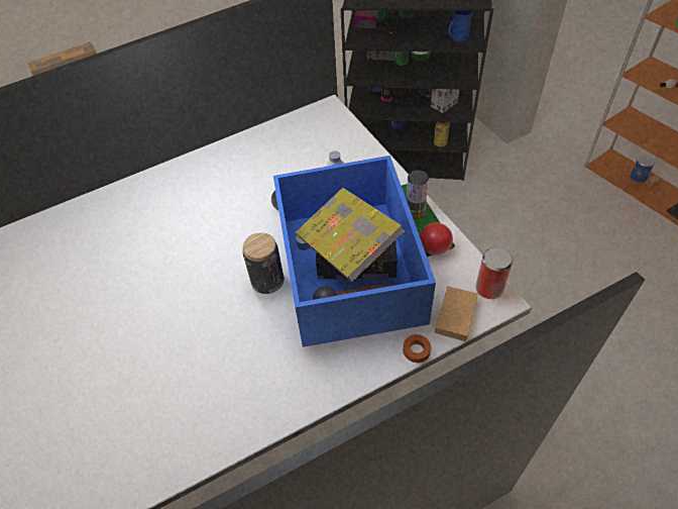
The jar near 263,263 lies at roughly one hundred thirty-five centimetres from the camera.
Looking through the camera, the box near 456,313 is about one hundred thirty-six centimetres away.
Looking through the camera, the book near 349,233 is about one hundred thirty centimetres away.
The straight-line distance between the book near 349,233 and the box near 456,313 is thirty-one centimetres.
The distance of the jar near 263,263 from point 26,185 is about seventy-seven centimetres.
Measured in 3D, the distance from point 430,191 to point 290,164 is one hundred thirty-one centimetres.
